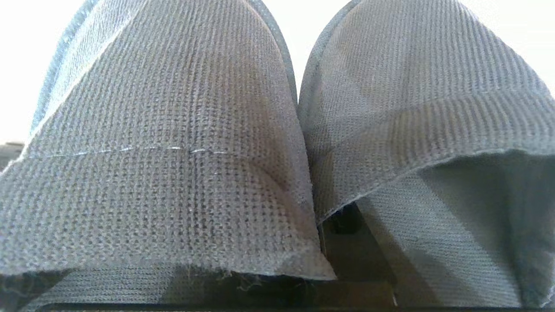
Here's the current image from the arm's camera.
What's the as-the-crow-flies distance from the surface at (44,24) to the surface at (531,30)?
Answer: 64.2 cm
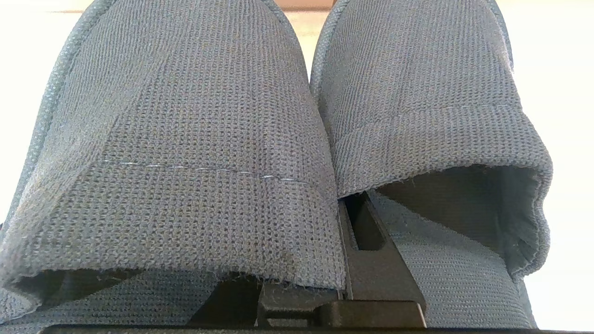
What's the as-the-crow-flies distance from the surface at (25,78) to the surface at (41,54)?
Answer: 5.2 cm
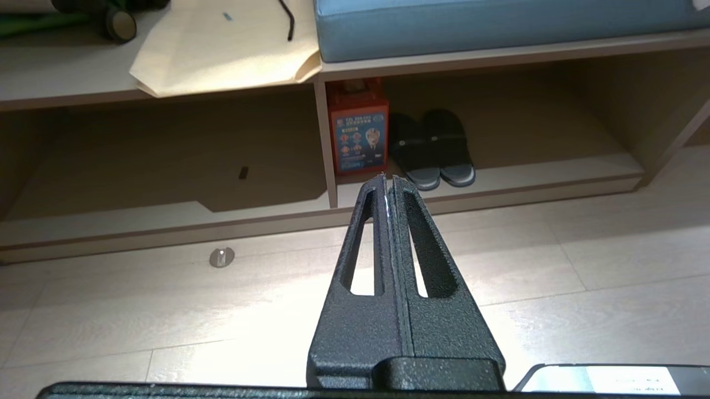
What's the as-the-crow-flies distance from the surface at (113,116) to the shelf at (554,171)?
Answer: 126.2 cm
